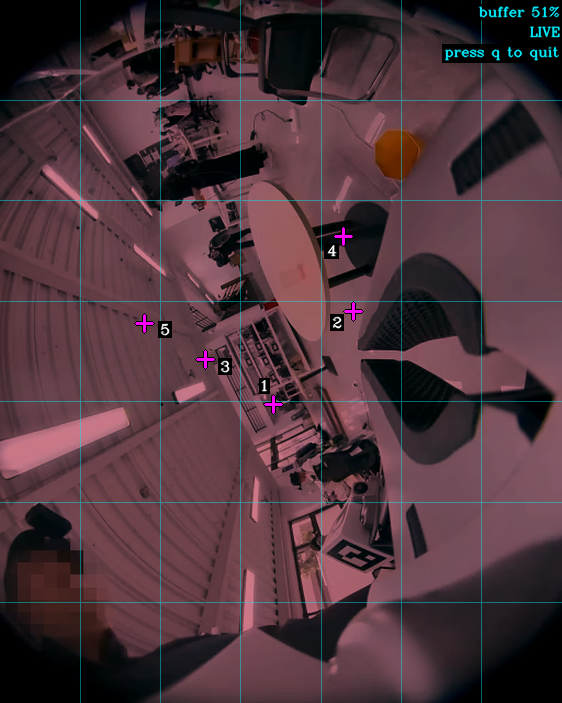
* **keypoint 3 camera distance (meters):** 4.6
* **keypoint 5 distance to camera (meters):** 2.7
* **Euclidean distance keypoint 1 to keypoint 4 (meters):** 5.1
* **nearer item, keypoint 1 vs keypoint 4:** keypoint 4
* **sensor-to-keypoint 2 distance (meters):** 1.7
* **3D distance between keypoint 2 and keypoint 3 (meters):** 4.1
